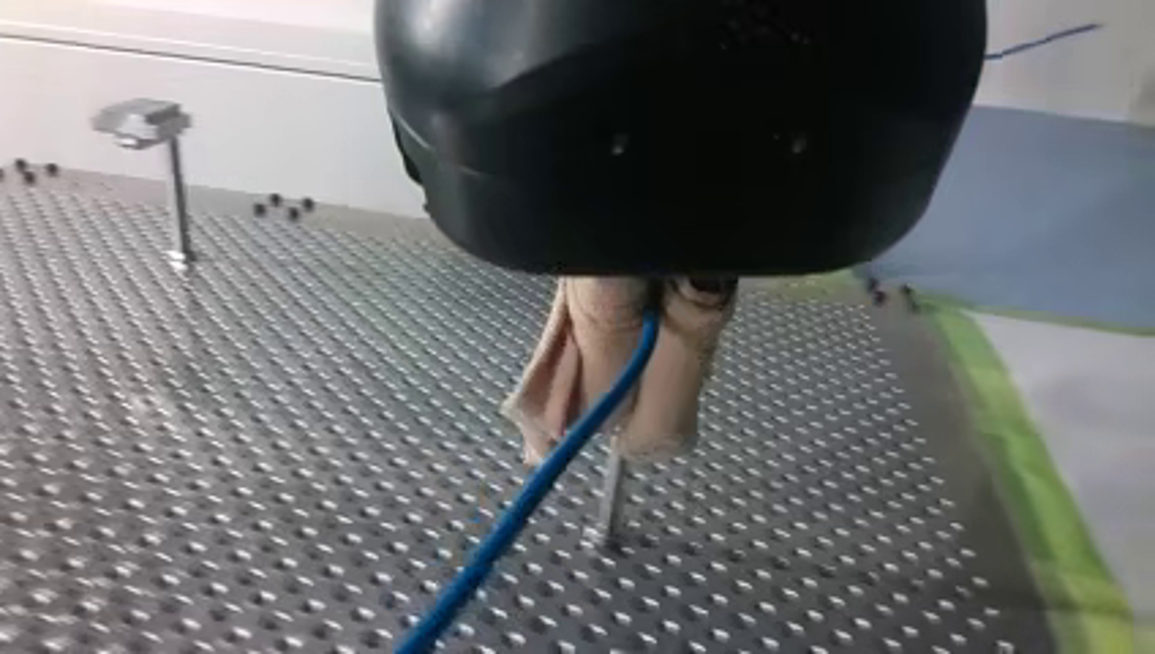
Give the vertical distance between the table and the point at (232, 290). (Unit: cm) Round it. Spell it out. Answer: Zero centimetres.
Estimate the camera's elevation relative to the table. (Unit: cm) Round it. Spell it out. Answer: Twenty-six centimetres.
